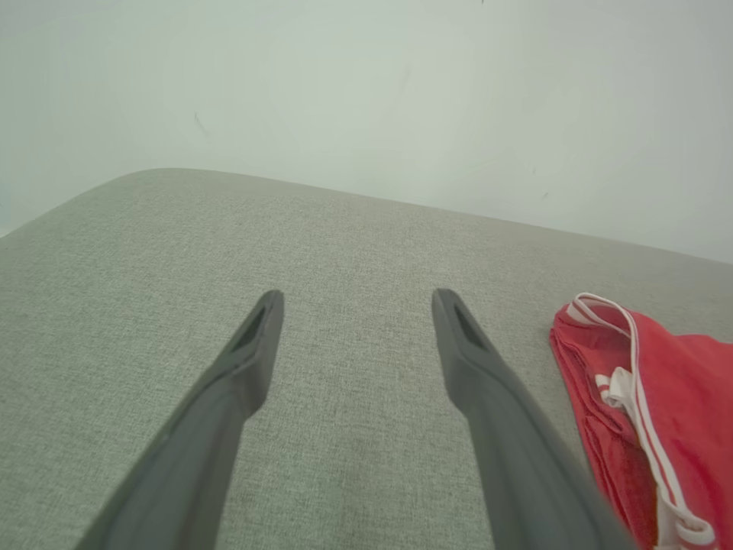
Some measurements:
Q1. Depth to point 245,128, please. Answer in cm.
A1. 59.5 cm

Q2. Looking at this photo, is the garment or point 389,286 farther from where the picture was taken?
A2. Point 389,286

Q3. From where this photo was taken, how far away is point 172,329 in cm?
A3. 22.4 cm

